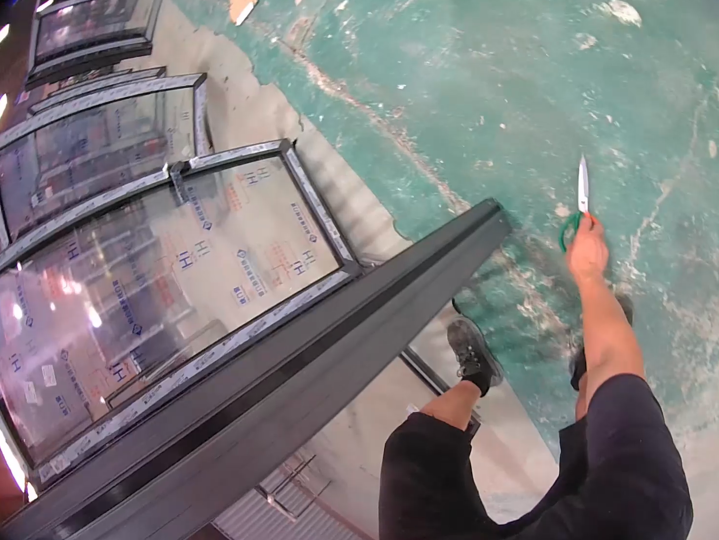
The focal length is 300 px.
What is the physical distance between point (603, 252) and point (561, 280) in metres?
0.169

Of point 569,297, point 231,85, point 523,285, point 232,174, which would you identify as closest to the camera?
point 569,297

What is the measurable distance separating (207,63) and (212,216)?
0.925m

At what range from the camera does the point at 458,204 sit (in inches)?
29.96

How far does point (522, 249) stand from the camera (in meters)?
0.678

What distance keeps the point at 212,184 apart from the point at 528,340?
1684mm

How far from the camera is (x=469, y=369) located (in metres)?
0.821

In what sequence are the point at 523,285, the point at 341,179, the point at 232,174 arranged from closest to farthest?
1. the point at 523,285
2. the point at 341,179
3. the point at 232,174

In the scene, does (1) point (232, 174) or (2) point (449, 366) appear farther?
(1) point (232, 174)

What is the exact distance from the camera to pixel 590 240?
18.79 inches

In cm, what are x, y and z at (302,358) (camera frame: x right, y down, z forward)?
(-5.6, 8.5, 27.9)

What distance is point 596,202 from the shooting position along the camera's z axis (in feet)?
1.641

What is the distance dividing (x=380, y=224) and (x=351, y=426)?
4.276ft

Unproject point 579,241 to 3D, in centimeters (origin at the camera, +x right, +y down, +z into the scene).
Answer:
(45.6, -6.4, 50.0)

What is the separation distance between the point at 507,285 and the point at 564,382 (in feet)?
1.260

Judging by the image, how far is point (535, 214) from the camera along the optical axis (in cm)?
62.3

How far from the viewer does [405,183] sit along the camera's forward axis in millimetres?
840

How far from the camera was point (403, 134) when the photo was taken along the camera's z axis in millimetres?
760

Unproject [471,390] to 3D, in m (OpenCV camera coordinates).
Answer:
(0.301, 0.329, 0.729)

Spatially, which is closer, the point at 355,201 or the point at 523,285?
the point at 523,285

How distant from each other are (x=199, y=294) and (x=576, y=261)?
9.295ft

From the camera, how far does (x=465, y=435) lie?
21.06 inches
